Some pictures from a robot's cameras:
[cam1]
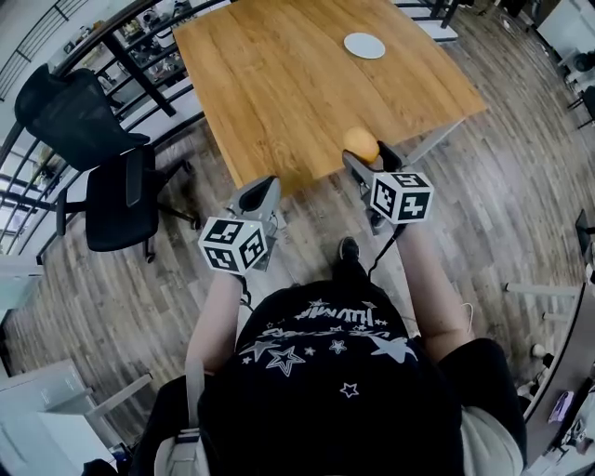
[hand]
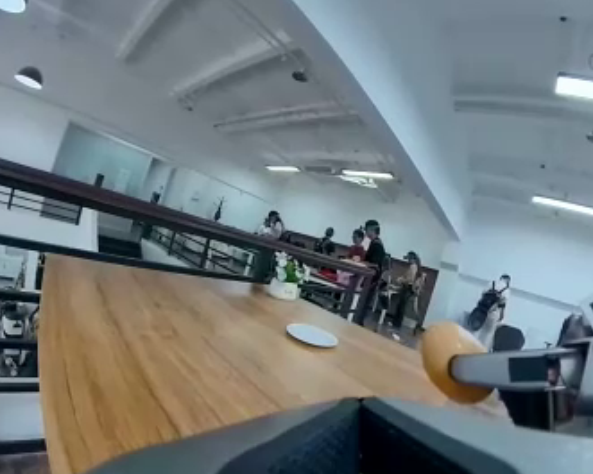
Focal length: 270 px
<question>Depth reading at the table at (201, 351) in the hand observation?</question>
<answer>The depth is 495 mm.</answer>
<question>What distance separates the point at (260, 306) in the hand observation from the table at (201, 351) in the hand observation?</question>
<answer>They're about 462 mm apart.</answer>
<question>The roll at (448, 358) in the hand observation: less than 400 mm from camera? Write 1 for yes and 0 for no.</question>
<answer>1</answer>
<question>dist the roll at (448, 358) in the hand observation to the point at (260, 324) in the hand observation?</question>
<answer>Somewhere around 616 mm.</answer>
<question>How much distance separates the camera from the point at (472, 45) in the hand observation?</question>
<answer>It's roughly 2185 mm from the lens.</answer>
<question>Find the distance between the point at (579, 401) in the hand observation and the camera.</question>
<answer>The camera is 108 mm from the point at (579, 401) in the hand observation.</answer>
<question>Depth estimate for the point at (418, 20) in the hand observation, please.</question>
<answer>That's 1972 mm.</answer>
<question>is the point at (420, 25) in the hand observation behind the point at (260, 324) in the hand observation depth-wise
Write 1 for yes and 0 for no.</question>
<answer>1</answer>
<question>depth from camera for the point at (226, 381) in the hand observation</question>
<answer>About 414 mm.</answer>
